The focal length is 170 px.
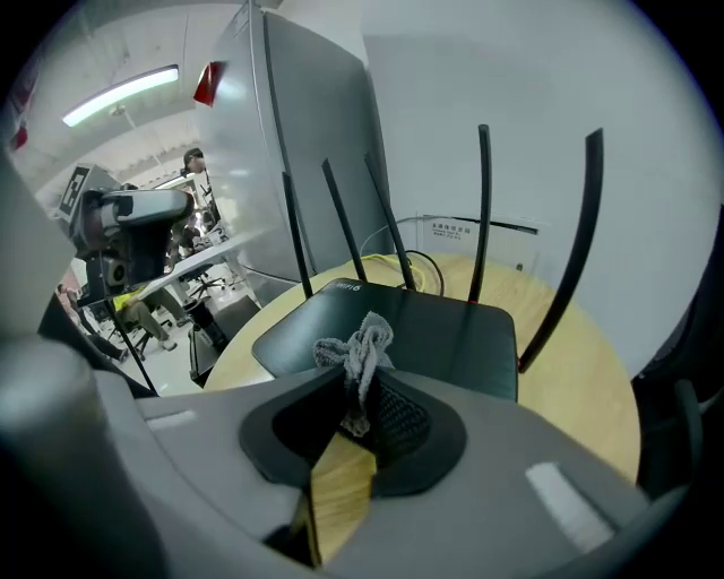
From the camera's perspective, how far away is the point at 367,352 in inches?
4.14

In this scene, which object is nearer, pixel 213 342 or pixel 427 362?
pixel 427 362

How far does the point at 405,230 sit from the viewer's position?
0.505 m

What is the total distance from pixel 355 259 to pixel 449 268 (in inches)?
8.14

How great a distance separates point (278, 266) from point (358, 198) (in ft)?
1.196

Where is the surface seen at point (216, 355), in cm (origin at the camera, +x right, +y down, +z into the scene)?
(-52.5, 26.4, 48.6)

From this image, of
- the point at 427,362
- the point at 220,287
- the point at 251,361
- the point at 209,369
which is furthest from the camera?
the point at 220,287

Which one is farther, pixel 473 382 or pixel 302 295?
pixel 302 295

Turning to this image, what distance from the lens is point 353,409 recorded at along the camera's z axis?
9.6 cm

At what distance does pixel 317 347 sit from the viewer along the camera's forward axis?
0.117 metres

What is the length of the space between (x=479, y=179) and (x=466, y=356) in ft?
1.243

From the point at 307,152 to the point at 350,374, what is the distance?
0.486 m

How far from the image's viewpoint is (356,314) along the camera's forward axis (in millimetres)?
189

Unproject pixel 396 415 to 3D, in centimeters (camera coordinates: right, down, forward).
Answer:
(1.8, 6.6, 7.2)

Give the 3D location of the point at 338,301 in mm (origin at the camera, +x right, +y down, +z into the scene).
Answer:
(-28, 23, 217)

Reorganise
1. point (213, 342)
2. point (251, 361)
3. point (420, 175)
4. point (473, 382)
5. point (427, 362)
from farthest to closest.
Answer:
point (213, 342)
point (420, 175)
point (251, 361)
point (427, 362)
point (473, 382)

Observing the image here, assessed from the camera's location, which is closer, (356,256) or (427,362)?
(427,362)

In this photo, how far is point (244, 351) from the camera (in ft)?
0.712

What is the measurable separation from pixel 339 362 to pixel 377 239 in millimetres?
701

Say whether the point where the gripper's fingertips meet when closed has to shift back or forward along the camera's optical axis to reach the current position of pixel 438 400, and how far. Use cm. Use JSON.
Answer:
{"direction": "back", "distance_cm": 4.6}

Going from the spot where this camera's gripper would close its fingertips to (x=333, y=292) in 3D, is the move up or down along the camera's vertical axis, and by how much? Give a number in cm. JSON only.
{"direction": "up", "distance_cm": 4.0}

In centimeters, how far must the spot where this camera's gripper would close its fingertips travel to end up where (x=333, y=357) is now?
1.2

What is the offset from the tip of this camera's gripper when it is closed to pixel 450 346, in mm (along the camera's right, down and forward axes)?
(85, 2, 26)

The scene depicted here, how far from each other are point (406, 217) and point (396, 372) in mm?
477

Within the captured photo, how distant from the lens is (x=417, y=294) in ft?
0.667

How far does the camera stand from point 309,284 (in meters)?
0.247

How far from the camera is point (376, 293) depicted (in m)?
0.220
